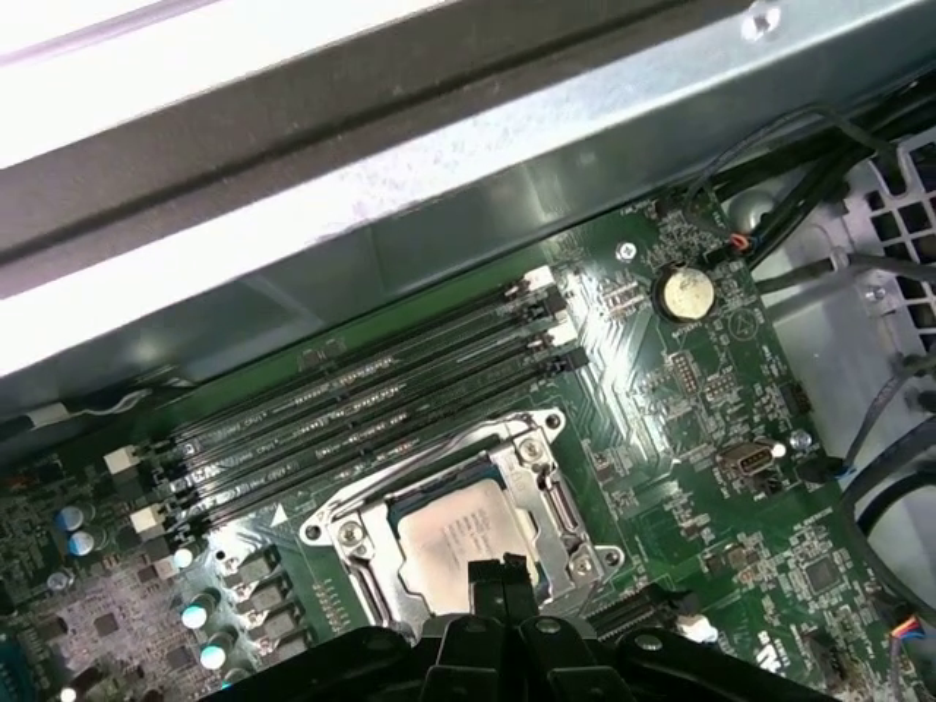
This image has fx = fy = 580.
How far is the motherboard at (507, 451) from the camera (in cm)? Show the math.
Physical size ~ 28.3 cm
Edge pixels: (48, 453), (822, 451)
Size in pixels = sqrt((822 - 48)**2 + (453 - 451)**2) = 774 px
Depth = focal length * physical size / size in pixels = 580 * 28.3 / 774 = 21.2 cm
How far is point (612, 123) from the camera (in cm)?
6.4
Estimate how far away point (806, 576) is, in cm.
22.5
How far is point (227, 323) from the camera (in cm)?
14.1
